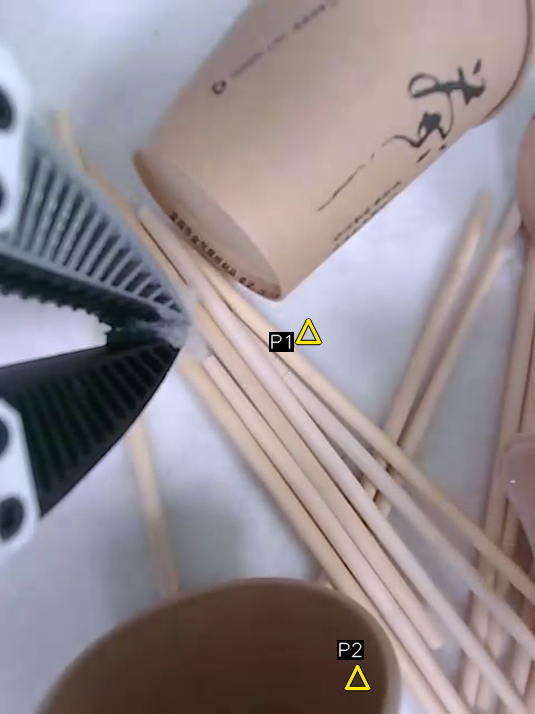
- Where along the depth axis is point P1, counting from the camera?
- 160 millimeters
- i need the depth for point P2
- 103 millimeters
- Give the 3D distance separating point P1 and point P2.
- 93 millimeters
